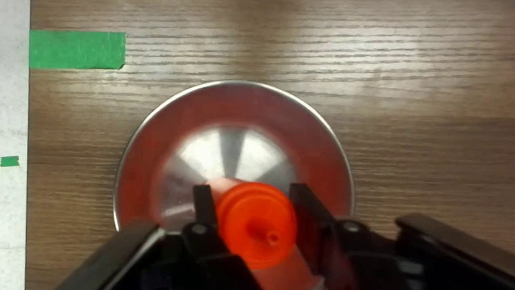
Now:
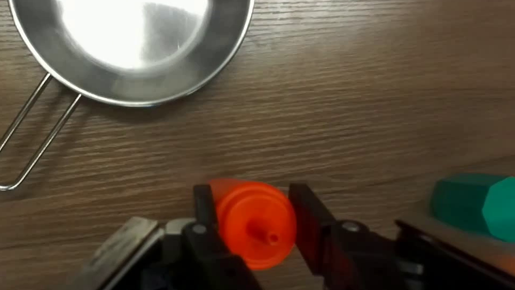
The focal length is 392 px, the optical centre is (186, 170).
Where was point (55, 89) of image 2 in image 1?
hidden
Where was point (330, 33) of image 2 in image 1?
hidden
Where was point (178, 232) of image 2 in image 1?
on the gripper
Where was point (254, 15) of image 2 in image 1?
hidden
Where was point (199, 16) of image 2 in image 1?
hidden
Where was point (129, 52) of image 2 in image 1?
hidden
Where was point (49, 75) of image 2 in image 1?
hidden
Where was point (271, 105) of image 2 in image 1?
out of view
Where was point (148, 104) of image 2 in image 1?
out of view
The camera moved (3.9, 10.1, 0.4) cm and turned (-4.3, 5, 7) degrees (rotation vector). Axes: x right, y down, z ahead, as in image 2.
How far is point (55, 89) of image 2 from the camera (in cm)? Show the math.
In image 1: hidden, so can't triangulate
Depth by eye ≈ 24.3 cm
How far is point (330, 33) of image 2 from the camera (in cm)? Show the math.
In image 1: hidden, so can't triangulate
Depth by eye ≈ 26.2 cm
